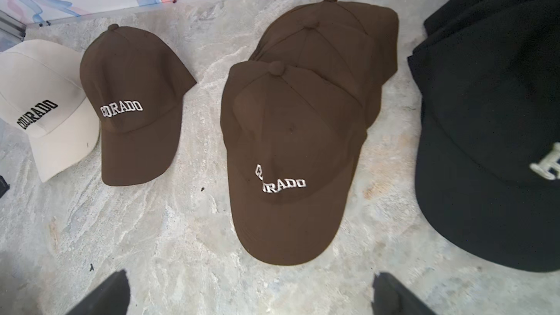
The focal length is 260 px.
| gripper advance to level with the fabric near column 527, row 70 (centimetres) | 17.3 |
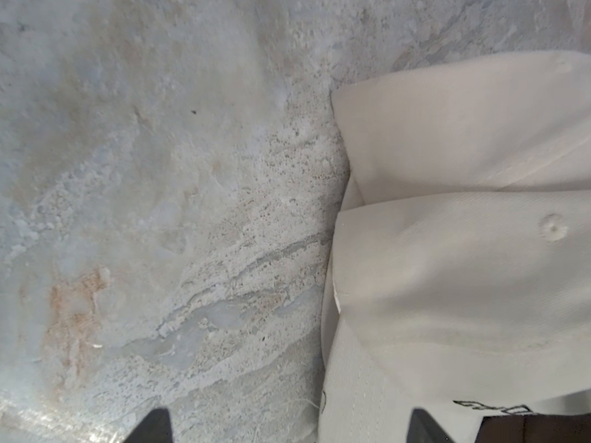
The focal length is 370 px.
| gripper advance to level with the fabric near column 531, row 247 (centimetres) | 5.7 |
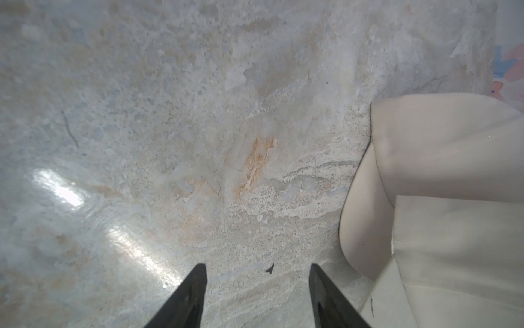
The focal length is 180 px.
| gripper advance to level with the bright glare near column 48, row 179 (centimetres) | 2.7 |
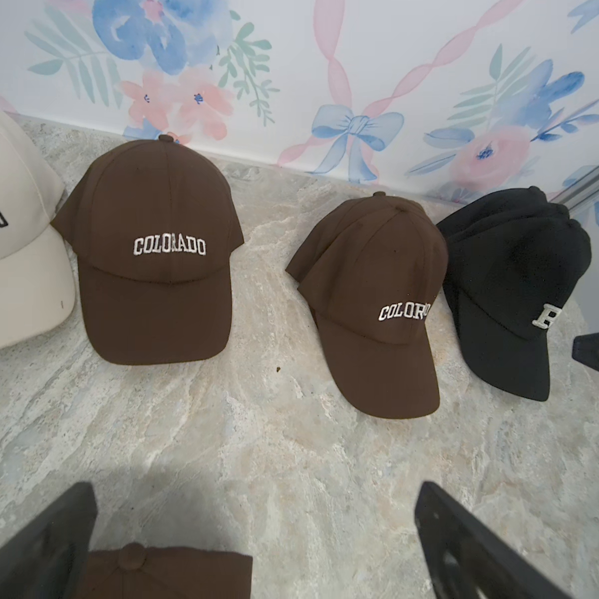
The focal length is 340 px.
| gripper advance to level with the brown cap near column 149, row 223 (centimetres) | 26.1 |
